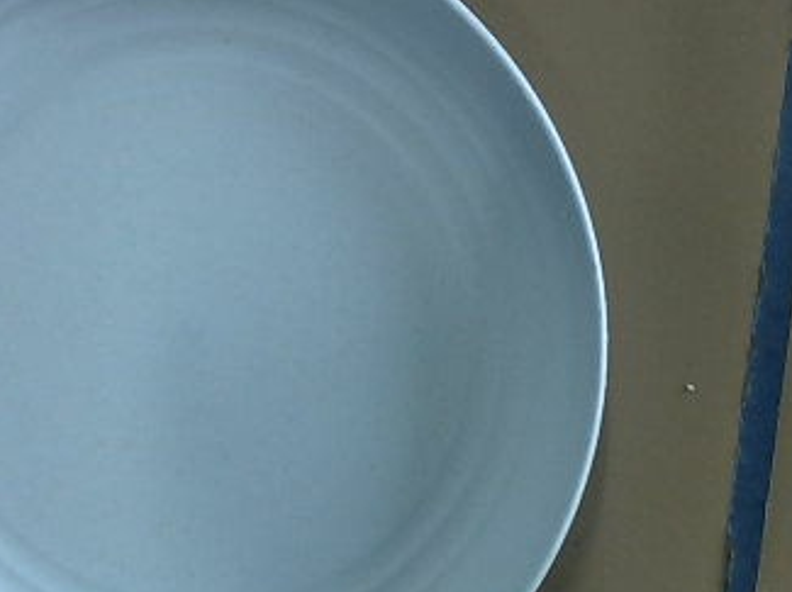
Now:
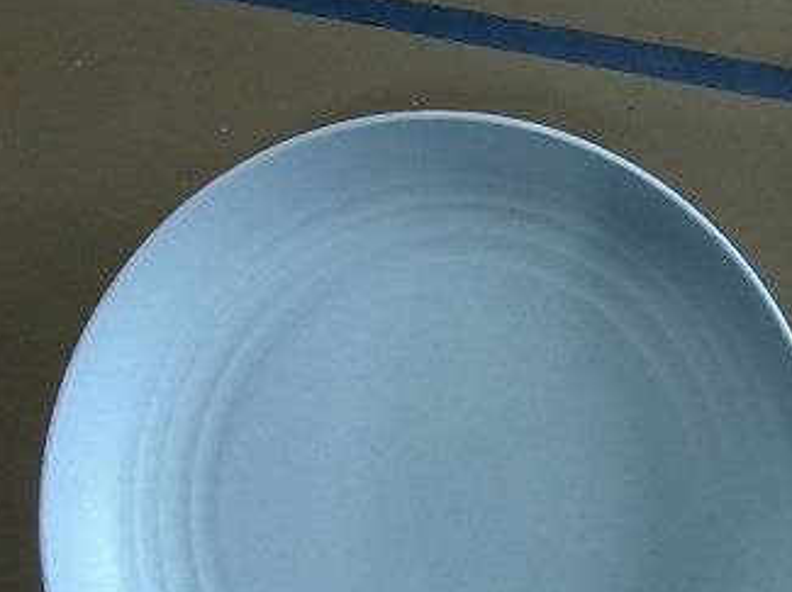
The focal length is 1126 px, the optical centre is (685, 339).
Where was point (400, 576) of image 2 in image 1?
[147, 416]
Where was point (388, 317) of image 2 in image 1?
[99, 129]
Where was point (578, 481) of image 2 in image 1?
[334, 293]
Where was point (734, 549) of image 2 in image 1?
[508, 349]
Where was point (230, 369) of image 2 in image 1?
out of view
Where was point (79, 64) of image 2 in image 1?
out of view
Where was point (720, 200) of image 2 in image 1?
out of view
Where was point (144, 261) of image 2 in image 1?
out of view
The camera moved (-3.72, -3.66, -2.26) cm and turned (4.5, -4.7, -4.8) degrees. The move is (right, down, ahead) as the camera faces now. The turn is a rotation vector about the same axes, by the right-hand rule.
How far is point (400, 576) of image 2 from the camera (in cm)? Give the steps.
Same point in image 1: (147, 416)
Lens distortion: small
Corrected for the turn = (147, 416) rotated by (-4.5, 4.7, 4.8) degrees = (245, 461)
Disparity in x = 245 - 400 = -155 px
Pixels from centre = 245 - 685 = -440 px
Depth = (focal length × move right - pixels from centre × move ahead) / disparity = (1126 × (-3.72) - (-440) × (-2.26)) / (-155) = (-4188.72 - 994.4) / (-155) = -5183.12 / (-155) = 33.4 cm
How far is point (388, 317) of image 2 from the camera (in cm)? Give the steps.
Same point in image 1: (99, 129)
Lens distortion: small
Corrected for the turn = (99, 129) rotated by (-4.5, 4.7, 4.8) degrees = (233, 183)
Disparity in x = 233 - 388 = -155 px
Pixels from centre = 233 - 685 = -452 px
Depth = (focal length × move right - pixels from centre × move ahead) / disparity = (1126 × (-3.72) - (-452) × (-2.26)) / (-155) = (-4188.72 - 1021.52) / (-155) = -5210.24 / (-155) = 33.6 cm
